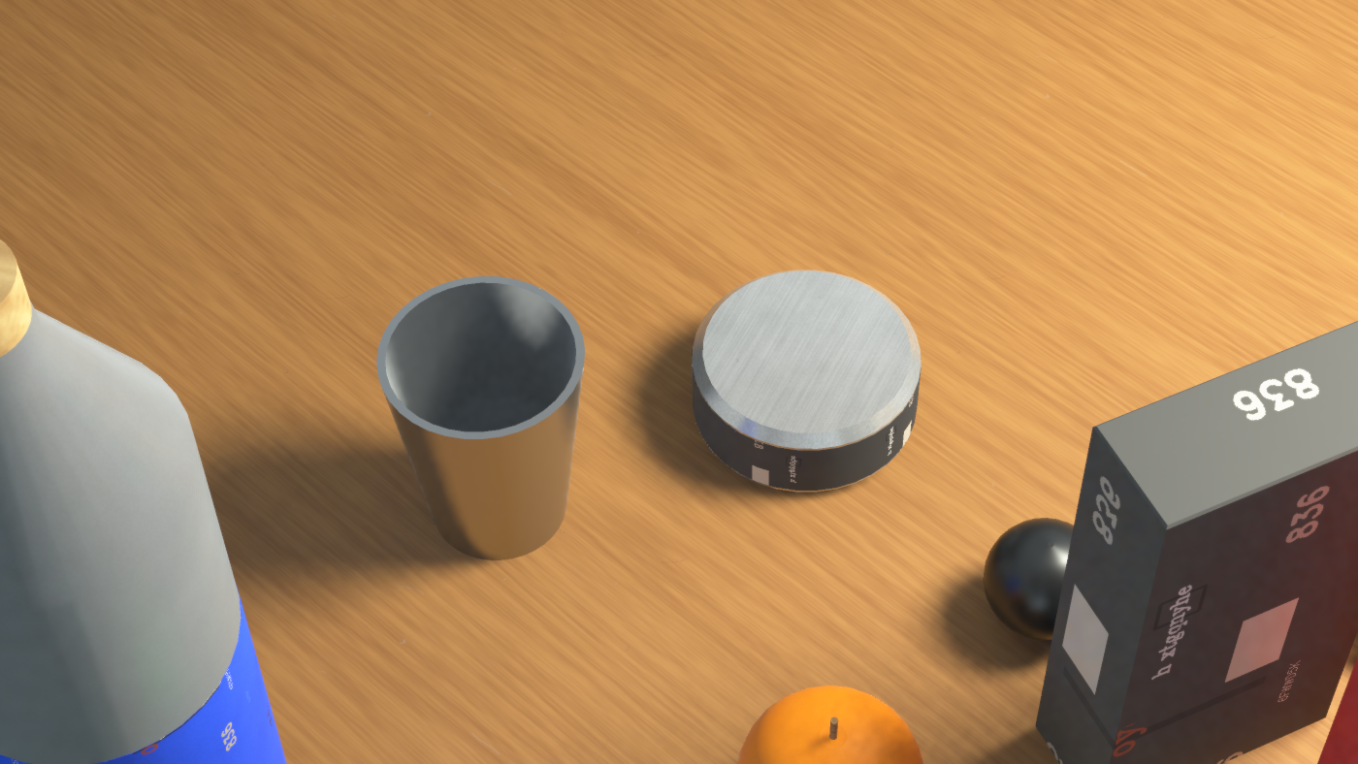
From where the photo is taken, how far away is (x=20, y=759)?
689 millimetres

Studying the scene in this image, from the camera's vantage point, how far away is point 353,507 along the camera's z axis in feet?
3.05

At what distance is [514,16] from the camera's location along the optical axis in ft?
3.57

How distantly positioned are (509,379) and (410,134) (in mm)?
176

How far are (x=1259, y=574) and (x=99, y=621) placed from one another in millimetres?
344

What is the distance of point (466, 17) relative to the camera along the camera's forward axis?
1.09 meters

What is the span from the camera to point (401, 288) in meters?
1.00

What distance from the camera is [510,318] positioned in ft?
2.92

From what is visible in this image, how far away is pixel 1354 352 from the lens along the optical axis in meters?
0.75

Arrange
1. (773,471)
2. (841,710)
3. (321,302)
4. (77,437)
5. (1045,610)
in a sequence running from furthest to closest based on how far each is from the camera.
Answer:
(321,302)
(773,471)
(1045,610)
(841,710)
(77,437)

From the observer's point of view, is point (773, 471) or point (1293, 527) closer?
point (1293, 527)

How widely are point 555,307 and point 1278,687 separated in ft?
0.91

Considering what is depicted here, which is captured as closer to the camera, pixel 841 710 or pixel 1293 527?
pixel 1293 527

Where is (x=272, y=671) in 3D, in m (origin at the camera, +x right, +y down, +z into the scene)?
(-0.144, 0.102, 0.888)

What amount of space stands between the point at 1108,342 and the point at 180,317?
1.191ft

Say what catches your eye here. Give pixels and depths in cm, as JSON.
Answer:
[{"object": "ball", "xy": [1028, 575], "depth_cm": 86.2}, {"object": "can", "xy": [805, 380], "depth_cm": 92.0}]

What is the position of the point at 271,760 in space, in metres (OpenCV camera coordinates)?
(-0.124, 0.116, 0.766)

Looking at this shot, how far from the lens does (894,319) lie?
0.94 m
